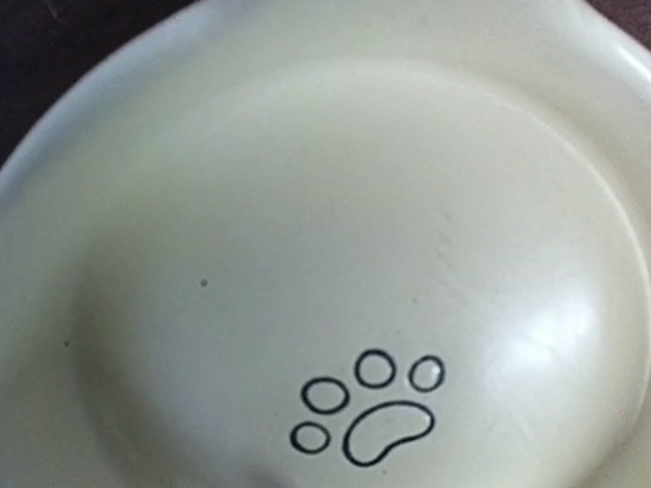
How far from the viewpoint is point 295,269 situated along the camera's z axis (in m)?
0.086

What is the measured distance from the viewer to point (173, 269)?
0.088 meters

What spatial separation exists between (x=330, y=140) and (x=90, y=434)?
7.2 cm

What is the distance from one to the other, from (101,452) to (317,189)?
6.8 centimetres

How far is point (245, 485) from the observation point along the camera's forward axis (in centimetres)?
9.8

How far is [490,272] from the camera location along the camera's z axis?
0.085m

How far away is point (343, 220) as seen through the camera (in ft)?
0.276

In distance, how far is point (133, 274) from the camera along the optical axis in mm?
88

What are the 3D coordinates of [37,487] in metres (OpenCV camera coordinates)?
(-0.049, 0.042, 0.077)

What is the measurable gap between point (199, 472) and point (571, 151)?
3.53 inches

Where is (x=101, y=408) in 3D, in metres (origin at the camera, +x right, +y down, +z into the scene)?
(-0.043, 0.032, 0.095)

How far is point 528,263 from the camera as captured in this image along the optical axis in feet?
0.276

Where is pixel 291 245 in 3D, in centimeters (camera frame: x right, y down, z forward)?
(-0.5, 0.0, 8.5)

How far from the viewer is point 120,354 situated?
92 millimetres

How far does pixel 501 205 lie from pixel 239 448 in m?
0.064

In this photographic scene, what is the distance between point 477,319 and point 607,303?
24 millimetres

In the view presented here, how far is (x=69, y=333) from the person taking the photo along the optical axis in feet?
0.296
